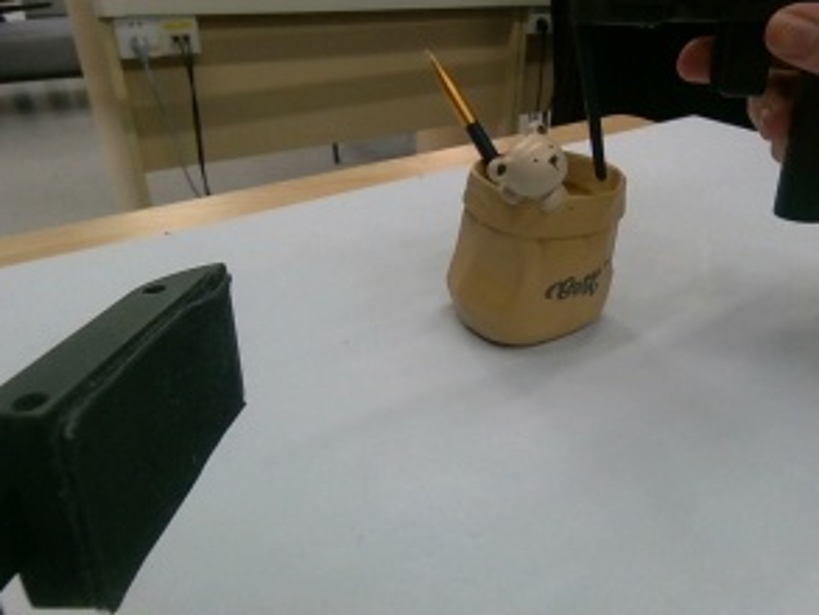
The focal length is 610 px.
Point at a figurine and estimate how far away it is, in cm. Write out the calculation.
Location: (526, 174)
Edges: (504, 197), (563, 154)
Size in the image = sqrt((563 - 504)**2 + (197 - 154)**2) = 73 px
Actual size ~ 3.0 cm
Depth = focal length * actual size / size in the image = 610 * 3.0 / 73 = 25.1 cm
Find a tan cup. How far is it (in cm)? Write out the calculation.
Location: (532, 258)
Edges: (461, 235), (609, 261)
Size in the image = sqrt((609 - 461)**2 + (261 - 235)**2) = 150 px
Actual size ~ 7.3 cm
Depth = focal length * actual size / size in the image = 610 * 7.3 / 150 = 29.7 cm
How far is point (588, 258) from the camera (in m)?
0.287
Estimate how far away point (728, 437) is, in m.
0.251
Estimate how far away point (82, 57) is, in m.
1.622
